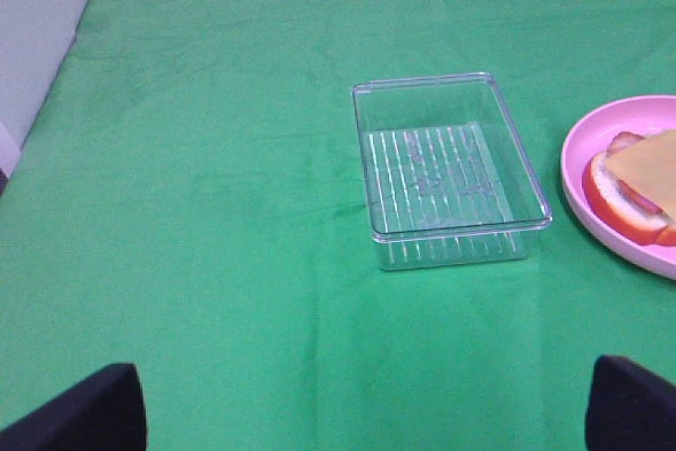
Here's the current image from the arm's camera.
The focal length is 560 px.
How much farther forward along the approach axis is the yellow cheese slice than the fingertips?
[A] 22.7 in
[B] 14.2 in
[B] 14.2 in
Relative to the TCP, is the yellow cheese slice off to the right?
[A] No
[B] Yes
[B] Yes
